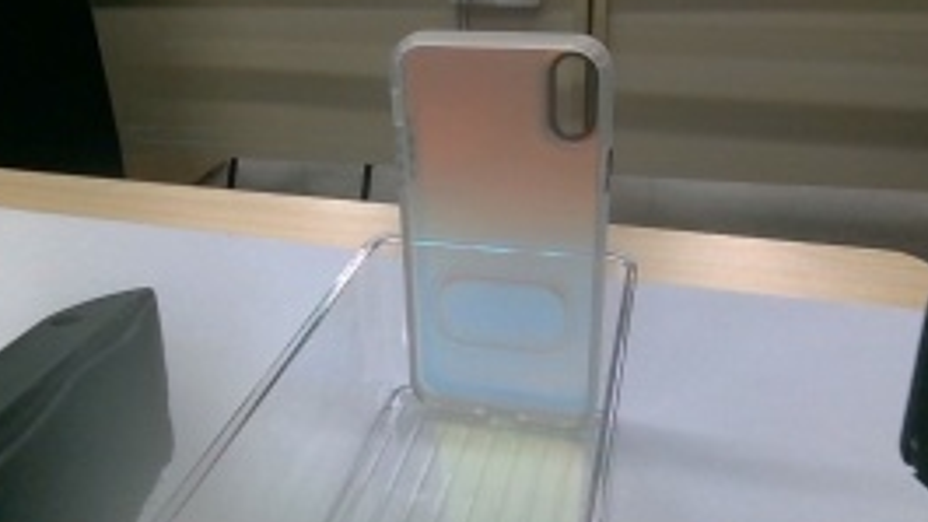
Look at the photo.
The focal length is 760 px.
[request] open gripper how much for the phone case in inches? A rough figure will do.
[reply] Approximately 3 inches
